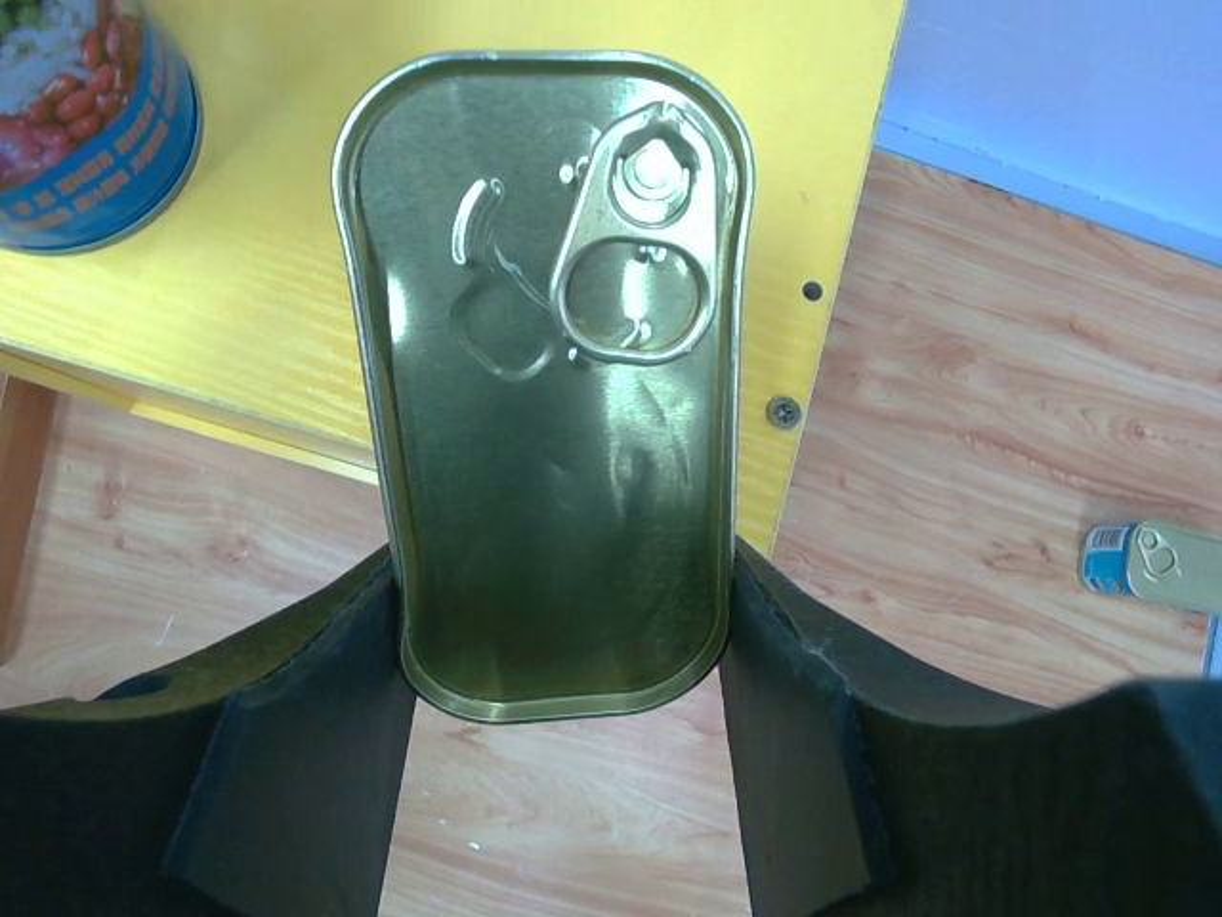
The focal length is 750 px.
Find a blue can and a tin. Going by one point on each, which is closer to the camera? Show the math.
Blue can: pixel (100, 100), depth ≈ 13.7 cm
Tin: pixel (545, 209), depth ≈ 9.9 cm
Comparison: 9.9 < 13.7
Closer: tin
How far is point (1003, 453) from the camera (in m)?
0.552
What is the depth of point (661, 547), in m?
0.115
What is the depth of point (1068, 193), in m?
0.591
